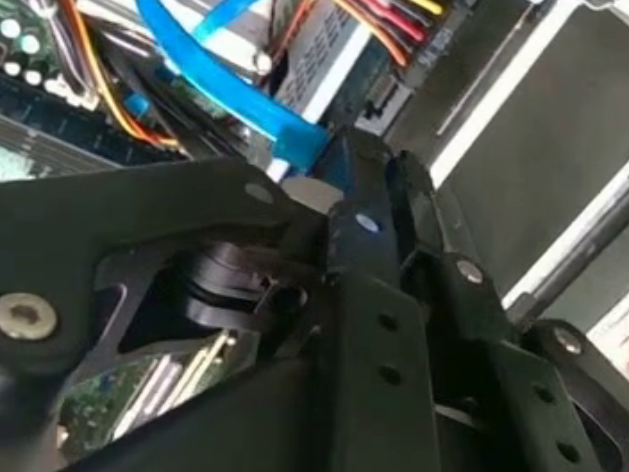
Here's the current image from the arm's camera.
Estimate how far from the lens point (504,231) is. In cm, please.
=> Depth: 26.3 cm.
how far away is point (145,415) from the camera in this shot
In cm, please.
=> It's 35.4 cm away.
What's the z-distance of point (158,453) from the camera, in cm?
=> I'd say 6.8 cm.
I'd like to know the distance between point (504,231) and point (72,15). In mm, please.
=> Roughly 176 mm in a straight line.
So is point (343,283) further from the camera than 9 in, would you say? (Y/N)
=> N.
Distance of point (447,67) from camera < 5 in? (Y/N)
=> N.
